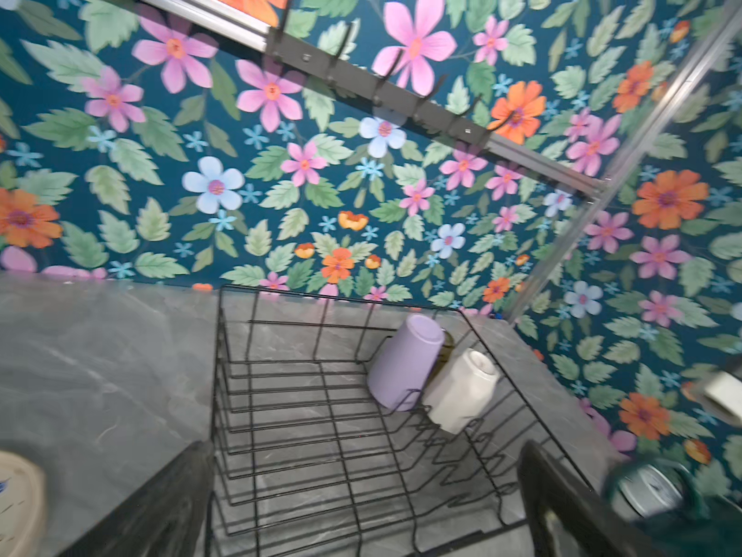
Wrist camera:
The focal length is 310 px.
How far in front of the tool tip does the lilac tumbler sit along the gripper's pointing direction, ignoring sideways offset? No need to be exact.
Projected onto the approach axis, the distance from the fingertips to the lilac tumbler comes to 292 mm.
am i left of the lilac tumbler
Yes.
